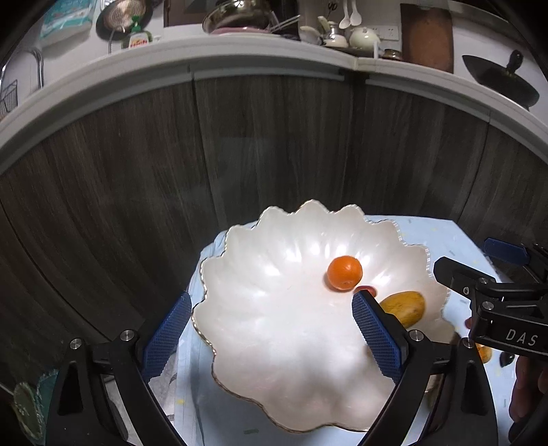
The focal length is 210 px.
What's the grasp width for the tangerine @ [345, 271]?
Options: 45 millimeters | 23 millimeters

45 millimeters

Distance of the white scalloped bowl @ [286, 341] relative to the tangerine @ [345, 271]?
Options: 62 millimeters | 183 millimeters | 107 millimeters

107 millimeters

